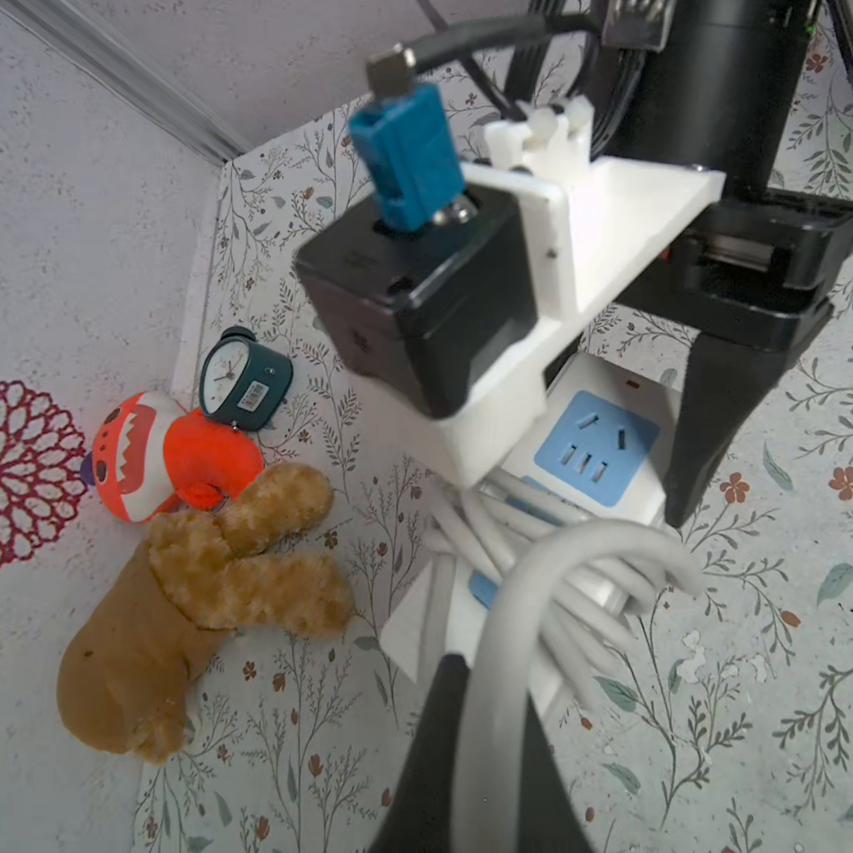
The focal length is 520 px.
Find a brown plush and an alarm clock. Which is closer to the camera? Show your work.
Brown plush: at (199, 583), depth: about 43.0 cm
Alarm clock: at (245, 372), depth: about 52.7 cm
Compare the depths: 43.0 < 52.7
Closer to the camera: brown plush
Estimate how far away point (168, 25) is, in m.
0.626
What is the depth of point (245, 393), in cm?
53.4
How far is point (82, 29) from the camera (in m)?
0.594
